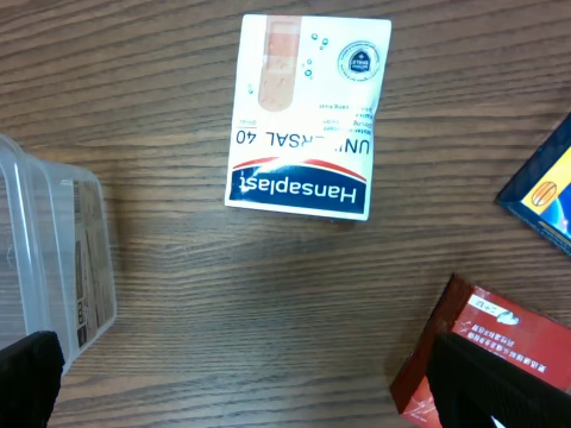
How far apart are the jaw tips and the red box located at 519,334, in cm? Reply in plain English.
The gap from the gripper tips to the red box located at 519,334 is around 19.3 centimeters.

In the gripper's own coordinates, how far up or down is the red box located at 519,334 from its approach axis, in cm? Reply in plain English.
For the arm to point straight at the red box located at 519,334, its up/down shift in the tool frame is 7.6 centimeters down.

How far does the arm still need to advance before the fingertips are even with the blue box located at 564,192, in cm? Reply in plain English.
Measured along the approach axis, the fingertips are short of the blue box located at 564,192 by 11.8 centimeters.

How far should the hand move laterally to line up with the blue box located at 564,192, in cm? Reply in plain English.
Seen from the wrist camera, the blue box located at 564,192 is offset from the fingertips by 17.1 centimeters right.

